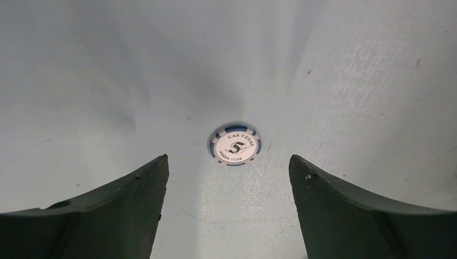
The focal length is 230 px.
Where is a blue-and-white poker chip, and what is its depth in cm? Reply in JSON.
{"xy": [235, 145], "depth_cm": 18.2}
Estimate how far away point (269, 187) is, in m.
0.22
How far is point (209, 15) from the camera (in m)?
0.12
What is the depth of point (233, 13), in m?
0.12
